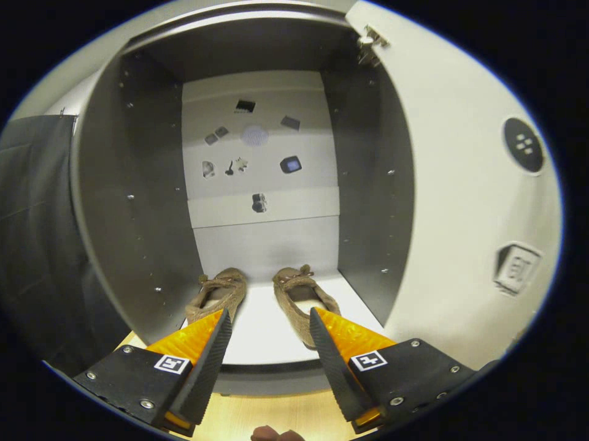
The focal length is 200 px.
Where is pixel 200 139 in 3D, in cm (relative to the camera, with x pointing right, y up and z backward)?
(-19.9, 20.9, -37.7)

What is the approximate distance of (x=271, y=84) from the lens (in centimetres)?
37.9

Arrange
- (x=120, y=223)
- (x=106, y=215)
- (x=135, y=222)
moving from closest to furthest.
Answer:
(x=106, y=215)
(x=120, y=223)
(x=135, y=222)

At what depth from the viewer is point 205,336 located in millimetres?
92

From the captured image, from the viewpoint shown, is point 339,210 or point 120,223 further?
point 339,210

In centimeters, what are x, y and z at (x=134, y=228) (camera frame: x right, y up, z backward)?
(-20.5, -1.0, -19.9)

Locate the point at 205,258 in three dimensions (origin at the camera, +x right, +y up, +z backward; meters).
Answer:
(-0.203, -0.102, -0.424)

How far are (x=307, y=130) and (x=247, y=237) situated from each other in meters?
0.304

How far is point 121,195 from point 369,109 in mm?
361

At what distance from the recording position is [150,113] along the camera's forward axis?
0.727 ft

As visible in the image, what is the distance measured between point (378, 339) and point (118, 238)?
26.9cm

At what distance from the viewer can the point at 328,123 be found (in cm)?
40.8

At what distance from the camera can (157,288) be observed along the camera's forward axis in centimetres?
23.1

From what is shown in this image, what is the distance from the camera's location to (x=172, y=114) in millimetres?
302

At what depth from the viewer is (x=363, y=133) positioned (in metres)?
0.281

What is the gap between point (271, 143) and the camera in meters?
0.405

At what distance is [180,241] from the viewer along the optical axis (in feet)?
1.110

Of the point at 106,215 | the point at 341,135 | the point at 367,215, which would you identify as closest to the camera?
the point at 106,215

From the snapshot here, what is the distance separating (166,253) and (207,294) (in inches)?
4.27

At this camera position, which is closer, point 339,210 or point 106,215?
point 106,215

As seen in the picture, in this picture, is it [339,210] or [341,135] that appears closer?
[341,135]

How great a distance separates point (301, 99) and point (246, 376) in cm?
61.1

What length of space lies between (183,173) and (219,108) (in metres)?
0.196
